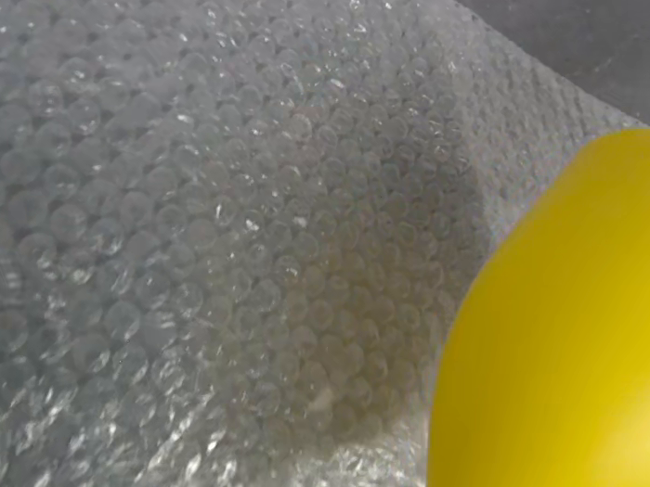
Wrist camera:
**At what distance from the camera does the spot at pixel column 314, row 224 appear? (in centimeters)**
20.1 cm.

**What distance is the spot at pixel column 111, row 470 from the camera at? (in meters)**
0.158 m.

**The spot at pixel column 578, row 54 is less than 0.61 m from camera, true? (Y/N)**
Y.

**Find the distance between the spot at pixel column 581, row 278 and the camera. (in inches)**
5.0 in.

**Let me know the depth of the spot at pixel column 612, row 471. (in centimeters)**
12.0 cm.

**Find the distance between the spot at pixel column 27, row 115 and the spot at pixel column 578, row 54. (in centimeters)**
26.3 cm.

